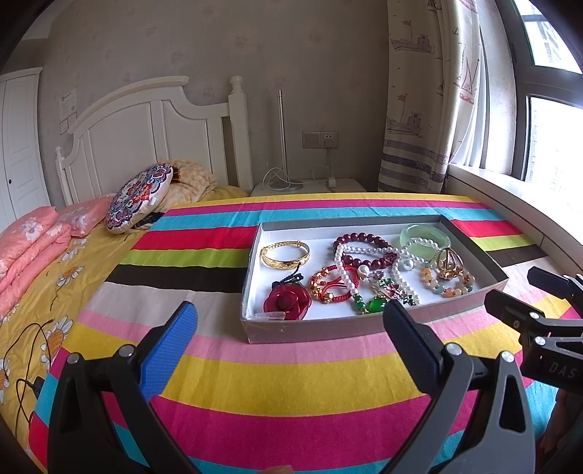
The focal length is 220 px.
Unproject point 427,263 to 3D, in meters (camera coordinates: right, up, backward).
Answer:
(0.169, -0.028, -0.240)

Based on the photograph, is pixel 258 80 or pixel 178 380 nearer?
pixel 178 380

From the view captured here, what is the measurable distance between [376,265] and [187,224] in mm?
337

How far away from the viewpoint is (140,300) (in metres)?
0.22

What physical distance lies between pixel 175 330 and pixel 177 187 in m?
0.93

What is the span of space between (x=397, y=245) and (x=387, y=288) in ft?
0.35

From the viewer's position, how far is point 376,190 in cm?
114.5

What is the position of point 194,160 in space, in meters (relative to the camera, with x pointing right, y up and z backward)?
(-0.495, 0.407, -1.025)

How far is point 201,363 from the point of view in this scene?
15.9 cm

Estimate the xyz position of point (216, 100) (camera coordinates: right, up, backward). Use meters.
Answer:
(-0.366, 0.689, -0.911)

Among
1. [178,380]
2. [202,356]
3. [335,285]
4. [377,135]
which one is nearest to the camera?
[178,380]

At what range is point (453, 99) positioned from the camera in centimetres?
41.3

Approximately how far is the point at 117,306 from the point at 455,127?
2.907 ft

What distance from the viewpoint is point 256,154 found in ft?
3.46

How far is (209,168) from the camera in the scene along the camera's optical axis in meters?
1.05

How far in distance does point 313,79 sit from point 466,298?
1.09 metres

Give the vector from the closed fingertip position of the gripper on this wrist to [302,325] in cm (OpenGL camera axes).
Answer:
(1.0, -3.0, -3.2)

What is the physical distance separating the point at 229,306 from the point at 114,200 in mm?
920

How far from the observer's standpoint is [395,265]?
0.805ft

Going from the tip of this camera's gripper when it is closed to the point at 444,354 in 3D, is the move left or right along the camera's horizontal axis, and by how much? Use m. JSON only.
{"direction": "right", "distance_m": 0.056}

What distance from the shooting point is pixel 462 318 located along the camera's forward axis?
17.1cm

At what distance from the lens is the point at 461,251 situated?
253 mm

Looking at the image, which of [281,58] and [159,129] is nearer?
[281,58]

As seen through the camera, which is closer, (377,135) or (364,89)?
(364,89)

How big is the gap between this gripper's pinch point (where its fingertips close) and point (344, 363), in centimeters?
8.1

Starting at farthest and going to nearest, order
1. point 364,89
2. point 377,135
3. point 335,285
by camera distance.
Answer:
point 377,135 → point 364,89 → point 335,285

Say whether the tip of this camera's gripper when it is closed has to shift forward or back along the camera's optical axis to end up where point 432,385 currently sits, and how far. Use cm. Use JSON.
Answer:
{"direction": "back", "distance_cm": 7.7}
